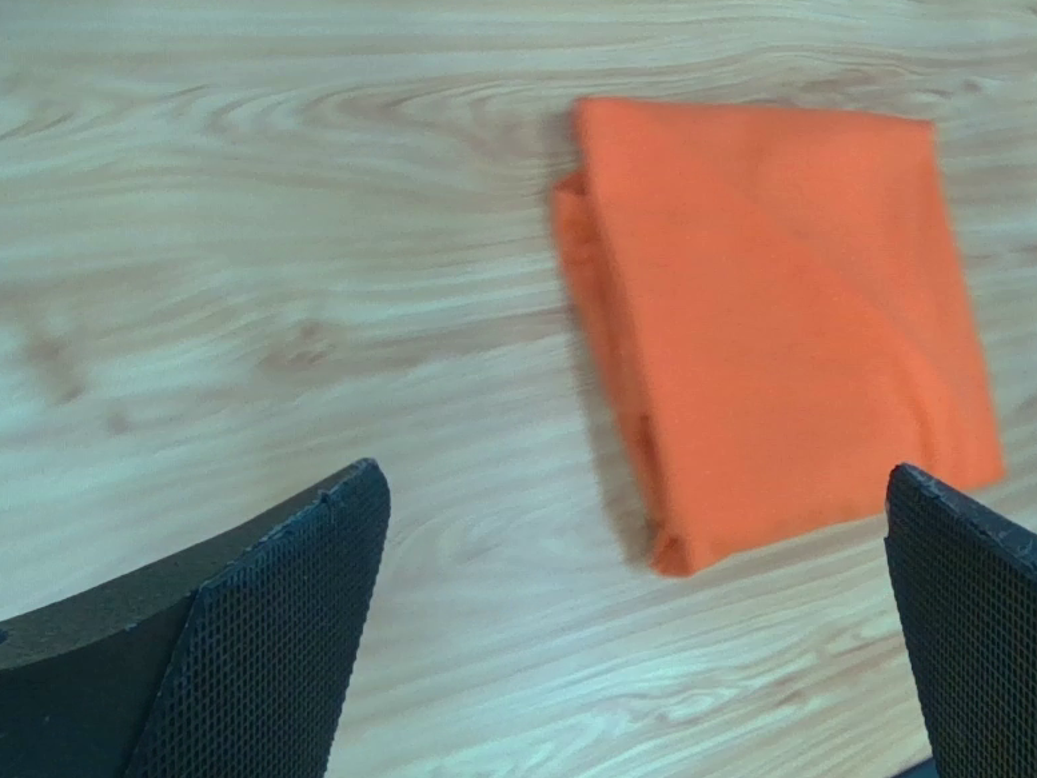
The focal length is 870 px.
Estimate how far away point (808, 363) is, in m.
0.428
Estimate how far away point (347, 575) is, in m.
0.129
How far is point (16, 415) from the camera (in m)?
0.315
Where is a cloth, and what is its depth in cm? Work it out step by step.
Location: (754, 239)
Endpoints: (726, 106), (820, 526)
Span in the image = sqrt((820 - 726)^2 + (526 - 106)^2) = 430 px
Actual span ≈ 21.1 cm
Depth = focal length * actual span / span in the image = 870 * 21.1 / 430 = 42.7 cm
